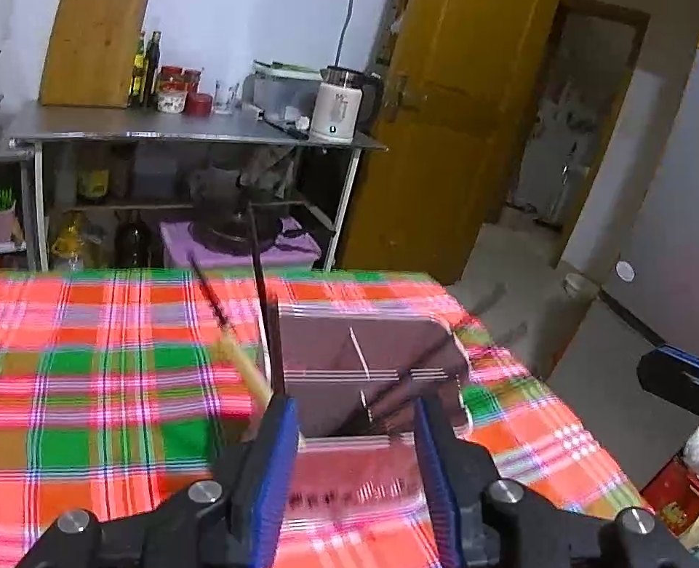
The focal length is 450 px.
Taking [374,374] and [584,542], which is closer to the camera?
[584,542]

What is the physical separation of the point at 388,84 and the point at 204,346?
52.30 inches

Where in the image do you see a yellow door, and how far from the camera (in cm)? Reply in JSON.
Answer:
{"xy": [474, 74], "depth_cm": 165.6}

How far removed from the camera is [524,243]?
3317 millimetres

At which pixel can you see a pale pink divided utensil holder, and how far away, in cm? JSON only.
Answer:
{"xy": [448, 353], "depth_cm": 34.0}

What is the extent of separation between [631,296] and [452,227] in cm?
113.5

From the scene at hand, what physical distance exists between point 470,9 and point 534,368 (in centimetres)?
155.2

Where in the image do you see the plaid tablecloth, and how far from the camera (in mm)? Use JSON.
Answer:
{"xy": [74, 438], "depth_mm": 308}

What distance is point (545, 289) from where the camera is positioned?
2.647 metres

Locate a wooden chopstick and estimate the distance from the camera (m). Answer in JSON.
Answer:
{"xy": [249, 372], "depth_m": 0.242}

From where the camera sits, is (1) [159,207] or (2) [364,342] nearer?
(2) [364,342]

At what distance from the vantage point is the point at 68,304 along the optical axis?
1.513 feet

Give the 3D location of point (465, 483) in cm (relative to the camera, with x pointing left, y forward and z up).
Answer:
(-2.2, 7.8, -3.9)

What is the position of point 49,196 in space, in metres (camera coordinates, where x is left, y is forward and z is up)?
(0.998, 1.225, 0.296)

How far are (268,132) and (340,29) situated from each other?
0.678 meters

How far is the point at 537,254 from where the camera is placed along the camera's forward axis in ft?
10.456

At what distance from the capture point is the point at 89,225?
55.98 inches

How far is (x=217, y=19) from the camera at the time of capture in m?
1.364

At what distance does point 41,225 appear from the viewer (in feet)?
3.378

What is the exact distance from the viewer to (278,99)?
1.461 meters

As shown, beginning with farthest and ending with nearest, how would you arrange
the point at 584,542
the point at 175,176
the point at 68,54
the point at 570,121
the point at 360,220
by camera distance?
the point at 570,121, the point at 360,220, the point at 175,176, the point at 68,54, the point at 584,542
